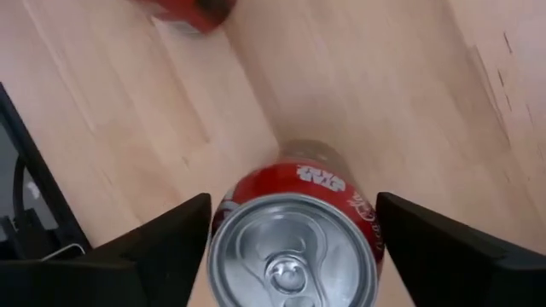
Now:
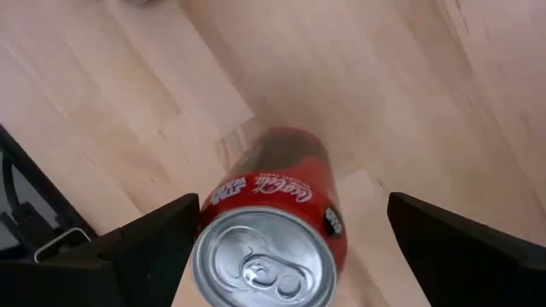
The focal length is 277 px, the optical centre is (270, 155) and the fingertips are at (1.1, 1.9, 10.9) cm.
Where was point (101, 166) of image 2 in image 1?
[115, 183]
